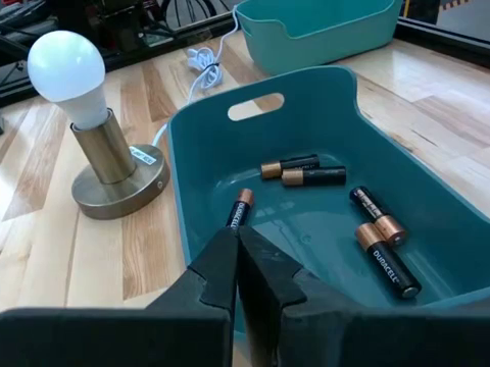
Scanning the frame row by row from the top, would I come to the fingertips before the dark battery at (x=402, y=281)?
Yes.
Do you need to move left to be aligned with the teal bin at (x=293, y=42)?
No.
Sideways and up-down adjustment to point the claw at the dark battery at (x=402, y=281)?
Right 0.10m and down 0.06m.
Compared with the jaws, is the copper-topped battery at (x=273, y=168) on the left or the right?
Right.
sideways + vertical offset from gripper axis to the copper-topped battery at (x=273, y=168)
Right 0.05m and down 0.03m.
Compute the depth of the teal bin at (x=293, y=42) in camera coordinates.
0.40m.
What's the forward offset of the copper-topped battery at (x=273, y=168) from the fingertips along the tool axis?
0.17m.
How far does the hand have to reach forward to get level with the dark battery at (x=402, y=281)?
0.06m.
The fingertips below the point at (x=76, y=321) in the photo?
No.
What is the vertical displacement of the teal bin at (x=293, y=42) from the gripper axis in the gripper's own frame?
Up 0.08m.
